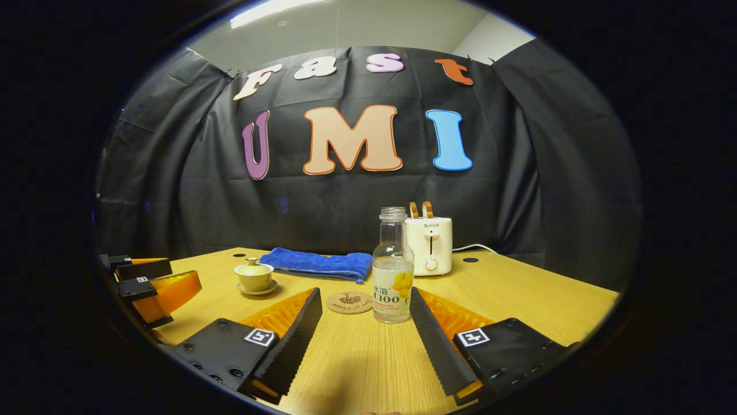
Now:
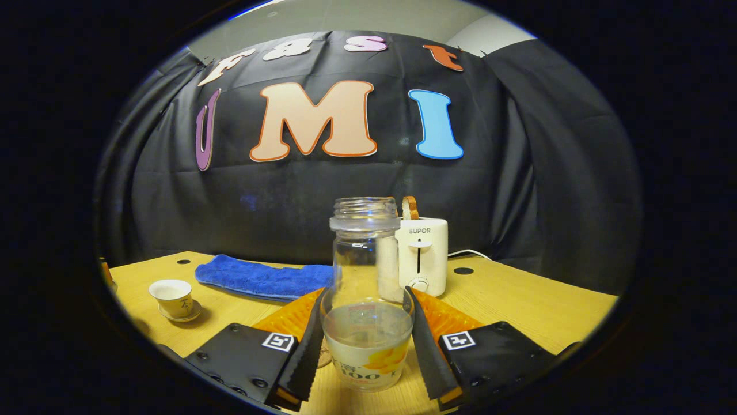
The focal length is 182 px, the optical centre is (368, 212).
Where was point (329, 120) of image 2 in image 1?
[364, 141]
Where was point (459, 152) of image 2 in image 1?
[469, 164]
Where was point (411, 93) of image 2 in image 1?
[428, 113]
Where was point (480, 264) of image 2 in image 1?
[487, 256]
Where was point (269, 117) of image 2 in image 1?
[316, 138]
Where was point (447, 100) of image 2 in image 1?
[458, 117]
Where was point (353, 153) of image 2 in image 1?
[384, 168]
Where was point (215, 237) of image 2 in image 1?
[265, 235]
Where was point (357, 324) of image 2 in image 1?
[394, 257]
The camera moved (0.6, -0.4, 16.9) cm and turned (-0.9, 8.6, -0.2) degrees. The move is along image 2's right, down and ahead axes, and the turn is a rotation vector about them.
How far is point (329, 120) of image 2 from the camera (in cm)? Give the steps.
Same point in image 1: (364, 141)
Lens distortion: too large to triangulate
Estimated depth ≈ 50.5 cm
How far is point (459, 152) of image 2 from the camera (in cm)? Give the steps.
Same point in image 1: (469, 164)
Lens distortion: too large to triangulate
Estimated depth ≈ 55.0 cm
